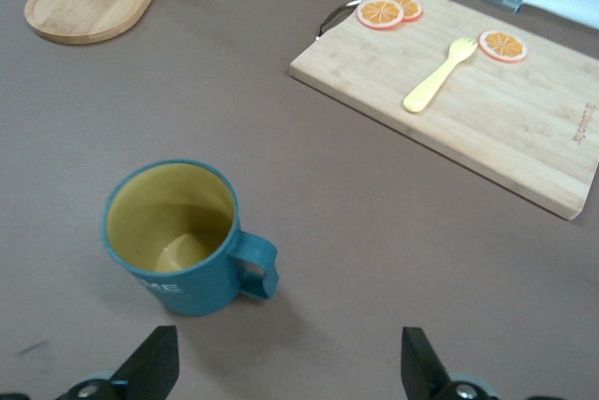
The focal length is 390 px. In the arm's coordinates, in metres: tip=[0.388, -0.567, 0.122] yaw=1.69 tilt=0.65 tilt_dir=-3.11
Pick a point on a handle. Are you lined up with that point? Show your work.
Handle: pixel (423, 94)
Spot straight below the gripper: (289, 388)
Offset right in the image: about 0.136 m
Offset up in the image: about 0.280 m
Image right, in the arm's axes = (cos(yaw), sin(yaw)) = (cos(1.69), sin(1.69)) = (-0.119, 0.993)
Image up, in the arm's axes = (-sin(yaw), cos(yaw)) = (-0.993, -0.119)
Move = offset right * image right + offset up * image up = 0.136 * (-0.119, 0.993) + 0.280 * (-0.993, -0.119) = (-0.294, 0.102) m
New position = tip + move = (0.388, -0.567) + (-0.294, 0.102) = (0.094, -0.465) m
Length of the move = sqrt((-0.294)^2 + 0.102^2) = 0.311 m
Lined up (within 0.02 m)? 0.311 >= 0.02, so no
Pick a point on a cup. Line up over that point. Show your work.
Cup: pixel (169, 228)
Spot straight below the gripper: (289, 388)
Offset right in the image: about -0.097 m
Offset up in the image: about 0.113 m
Image right, in the arm's axes = (cos(yaw), sin(yaw)) = (cos(1.69), sin(1.69)) = (-0.119, 0.993)
Image up, in the arm's axes = (-sin(yaw), cos(yaw)) = (-0.993, -0.119)
Move = offset right * image right + offset up * image up = -0.097 * (-0.119, 0.993) + 0.113 * (-0.993, -0.119) = (-0.101, -0.110) m
New position = tip + move = (0.388, -0.567) + (-0.101, -0.110) = (0.287, -0.677) m
Length of the move = sqrt((-0.101)^2 + (-0.110)^2) = 0.149 m
Lined up before moving (within 0.02 m)? 0.149 >= 0.02, so no
